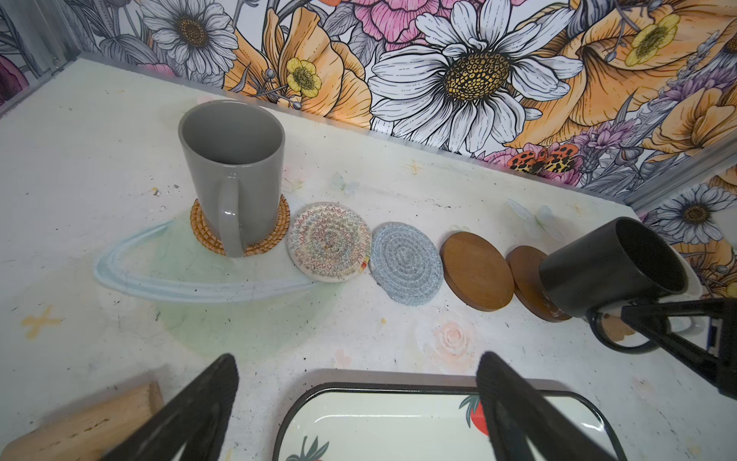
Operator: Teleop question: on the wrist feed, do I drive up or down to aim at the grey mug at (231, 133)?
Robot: up
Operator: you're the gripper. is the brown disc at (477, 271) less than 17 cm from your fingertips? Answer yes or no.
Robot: No
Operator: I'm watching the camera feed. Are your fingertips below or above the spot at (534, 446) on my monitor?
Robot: Above
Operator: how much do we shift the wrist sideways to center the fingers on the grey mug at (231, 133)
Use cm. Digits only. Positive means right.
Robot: -11.9
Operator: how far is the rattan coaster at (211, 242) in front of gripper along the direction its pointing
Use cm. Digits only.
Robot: 17.9
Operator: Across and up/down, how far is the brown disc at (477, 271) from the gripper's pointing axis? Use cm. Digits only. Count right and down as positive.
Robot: [+16.6, +12.8]
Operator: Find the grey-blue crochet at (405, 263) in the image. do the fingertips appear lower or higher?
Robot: Lower
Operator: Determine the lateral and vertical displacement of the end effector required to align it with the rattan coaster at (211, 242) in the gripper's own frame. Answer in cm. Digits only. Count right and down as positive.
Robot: [-15.5, +5.5]
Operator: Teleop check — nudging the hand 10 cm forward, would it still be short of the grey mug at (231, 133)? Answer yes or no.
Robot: Yes
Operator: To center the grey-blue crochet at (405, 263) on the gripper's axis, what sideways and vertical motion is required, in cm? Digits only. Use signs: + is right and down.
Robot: [+6.3, +10.6]
